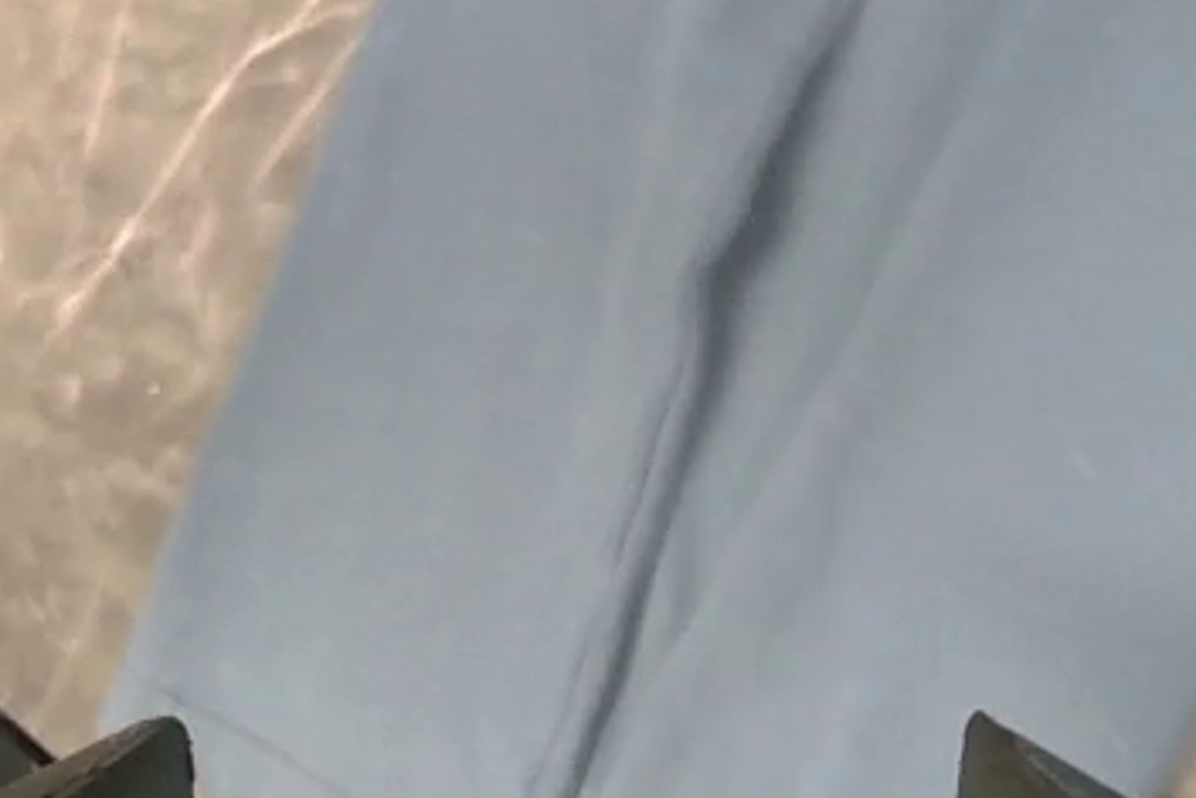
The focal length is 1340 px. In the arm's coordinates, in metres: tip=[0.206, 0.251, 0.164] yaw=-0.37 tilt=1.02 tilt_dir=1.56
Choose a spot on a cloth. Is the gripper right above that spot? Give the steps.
Cloth: at (885, 239)
Spot straight below the gripper: (953, 710)
Offset right in the picture ≈ -0.013 m
Offset up in the picture ≈ 0.102 m
Picture right, in the arm's axes = (cos(yaw), sin(yaw)) = (cos(-0.37), sin(-0.37)) = (0.932, -0.362)
Picture up, in the arm's axes = (-sin(yaw), cos(yaw)) = (0.362, 0.932)
Move = offset right * picture right + offset up * picture up = -0.013 * (0.932, -0.362) + 0.102 * (0.362, 0.932) = (0.025, 0.100) m
Goal = tip + move = (0.206, 0.251) + (0.025, 0.100) = (0.231, 0.351) m
Length of the move = sqrt(0.025^2 + 0.100^2) = 0.103 m
Lined up (within 0.02 m)? 0.103 >= 0.02, so no
